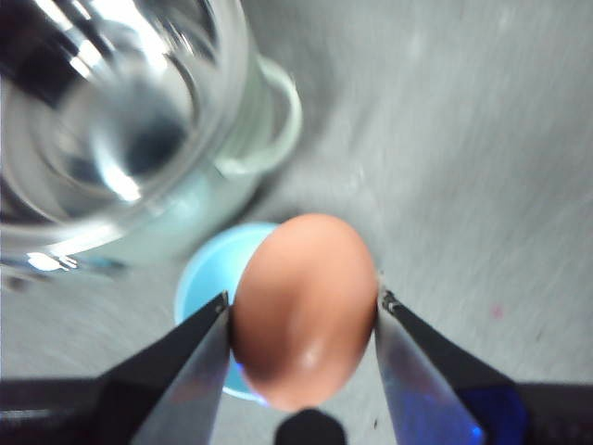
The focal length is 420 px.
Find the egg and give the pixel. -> (304, 308)
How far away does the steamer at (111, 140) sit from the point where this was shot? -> 0.349 m
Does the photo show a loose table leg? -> No
